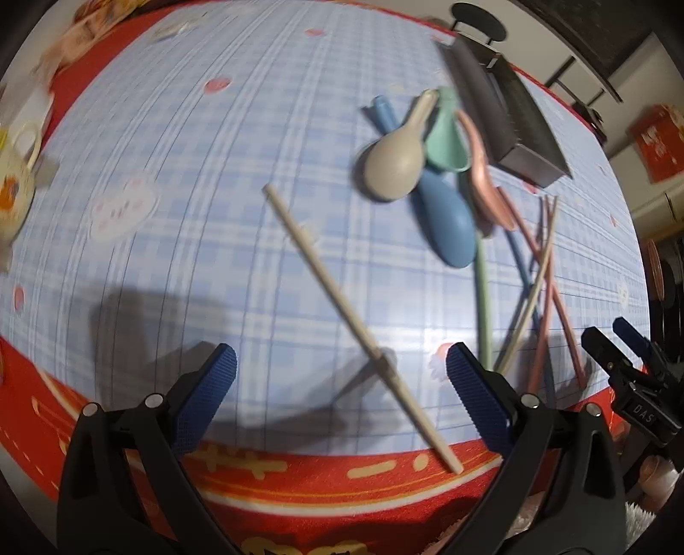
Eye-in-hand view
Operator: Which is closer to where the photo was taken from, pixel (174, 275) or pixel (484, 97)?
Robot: Pixel (174, 275).
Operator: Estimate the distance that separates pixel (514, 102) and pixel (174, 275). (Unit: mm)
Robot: ~443 mm.
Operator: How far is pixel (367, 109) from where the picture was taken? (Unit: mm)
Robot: ~195 mm.
